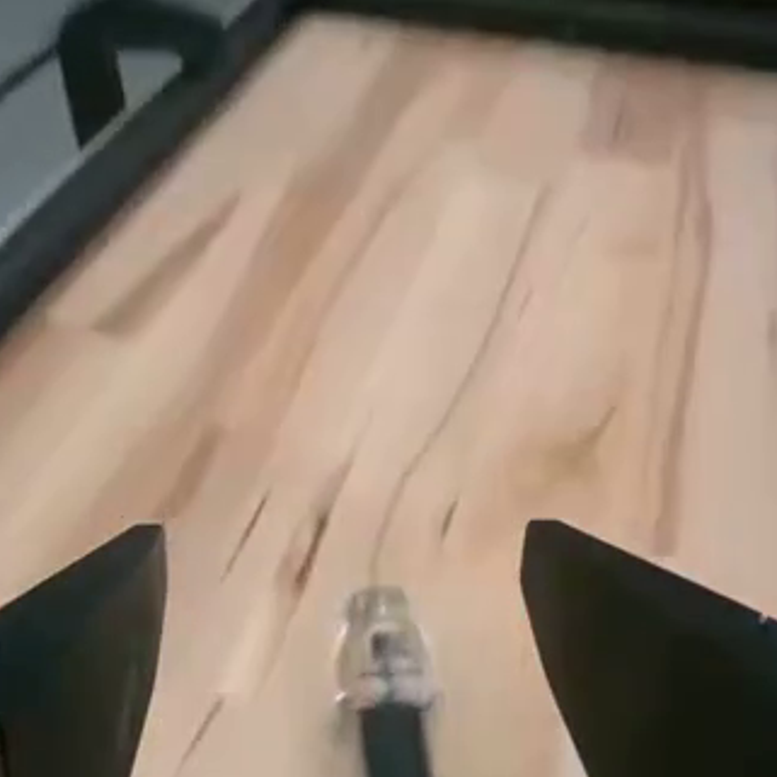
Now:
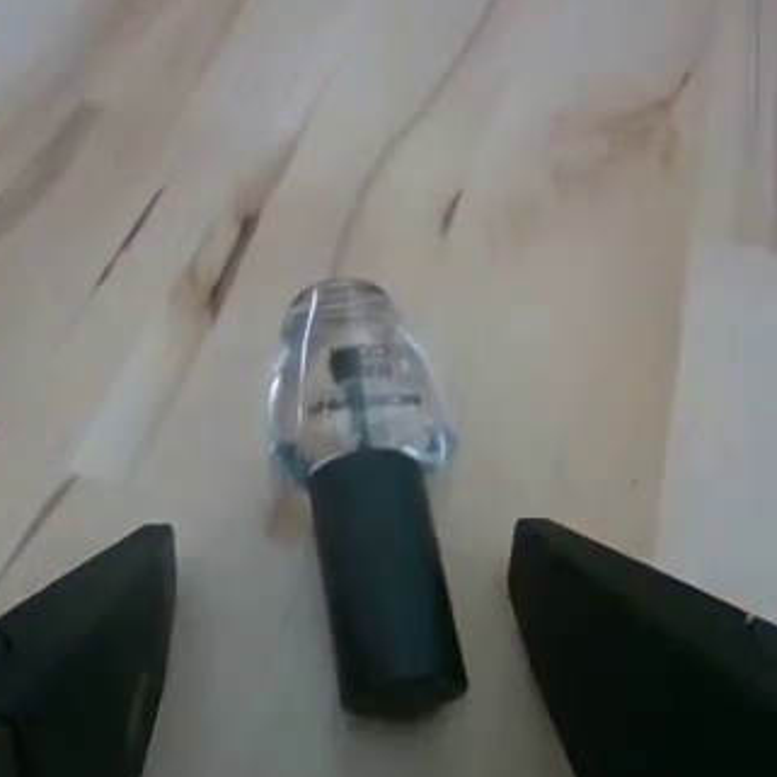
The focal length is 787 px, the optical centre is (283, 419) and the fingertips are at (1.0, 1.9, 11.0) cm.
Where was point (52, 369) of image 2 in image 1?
[205, 624]
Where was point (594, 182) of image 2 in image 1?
[540, 500]
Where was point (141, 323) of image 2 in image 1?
[257, 593]
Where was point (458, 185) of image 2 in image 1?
[453, 498]
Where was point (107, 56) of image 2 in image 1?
[225, 388]
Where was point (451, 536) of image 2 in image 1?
[439, 751]
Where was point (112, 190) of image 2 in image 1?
[235, 494]
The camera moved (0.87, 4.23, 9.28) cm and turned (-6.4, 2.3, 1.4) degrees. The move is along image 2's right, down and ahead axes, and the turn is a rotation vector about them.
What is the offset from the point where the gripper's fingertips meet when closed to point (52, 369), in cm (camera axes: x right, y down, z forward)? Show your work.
Same point in image 1: (205, 624)
Lens distortion: small
Corrected for the turn = (205, 624) rotated by (6.4, -2.3, -1.4) degrees = (179, 535)
Parallax in y = 535 - 369 = 166 px
Pixels from centre = 535 - 419 = 116 px
Depth = (focal length × move down - pixels from centre × move ahead) / parallax = (787 × 4.23 - 116 × 9.28) / 166 = (3329.01 - 1076.48) / 166 = 2252.53 / 166 = 13.6 cm
Right of the camera = (x - centre x) × depth / focal length = (52 - 283) × 13.6 / 787 = -4.0 cm
Down from the camera = (y - centre y) × depth / focal length = (369 - 419) × 13.6 / 787 = -0.9 cm
Offset = (right, down, depth) - fingertips = (-4.0, -0.9, 13.6) - (1.0, 1.9, 11.0) = (-5.0, -2.8, 2.6) cm
If I closed now, would that point be between the fingertips? no
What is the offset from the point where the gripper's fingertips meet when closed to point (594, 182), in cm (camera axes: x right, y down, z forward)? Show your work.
Same point in image 1: (540, 500)
Lens distortion: small
Corrected for the turn = (540, 500) rotated by (6.4, -2.3, -1.4) degrees = (505, 406)
Parallax in y = 406 - 182 = 224 px
Pixels from centre = 406 - 419 = -13 px
Depth = (focal length × move down - pixels from centre × move ahead) / parallax = (787 × 4.23 - (-13) × 9.28) / 224 = (3329.01 - (-120.64)) / 224 = 3449.65 / 224 = 15.4 cm
Right of the camera = (x - centre x) × depth / focal length = (594 - 283) × 15.4 / 787 = 6.1 cm
Down from the camera = (y - centre y) × depth / focal length = (182 - 419) × 15.4 / 787 = -4.6 cm
Offset = (right, down, depth) - fingertips = (6.1, -4.6, 15.4) - (1.0, 1.9, 11.0) = (5.1, -6.5, 4.4) cm
If I closed now, would that point be between the fingertips? no
